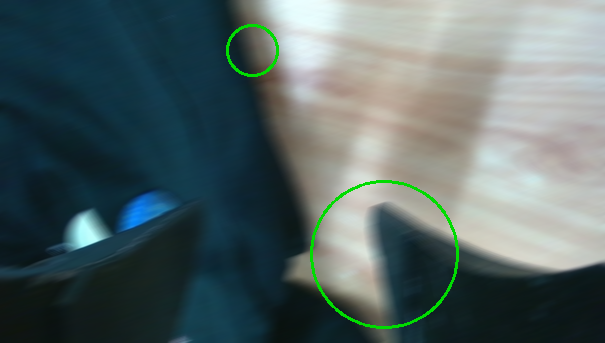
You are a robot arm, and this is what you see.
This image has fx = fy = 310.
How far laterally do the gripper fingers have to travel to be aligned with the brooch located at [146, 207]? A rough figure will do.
Left by 10 cm.
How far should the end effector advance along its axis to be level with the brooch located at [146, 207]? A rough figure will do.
3 cm.
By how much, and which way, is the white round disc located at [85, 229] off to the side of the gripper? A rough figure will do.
Left by 15 cm.
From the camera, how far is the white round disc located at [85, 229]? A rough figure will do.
22 cm.
